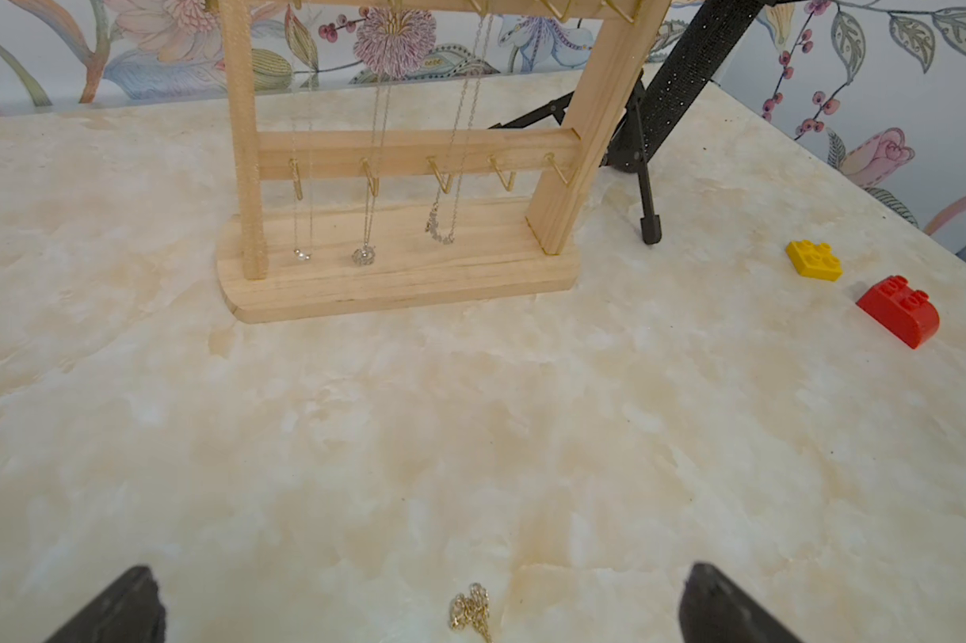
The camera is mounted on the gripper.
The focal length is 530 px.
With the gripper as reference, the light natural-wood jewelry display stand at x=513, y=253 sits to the right.
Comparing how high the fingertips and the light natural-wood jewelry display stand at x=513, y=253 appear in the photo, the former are lower.
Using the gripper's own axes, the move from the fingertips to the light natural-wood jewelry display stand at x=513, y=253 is 64 mm to the right, 60 mm down and 294 mm forward.
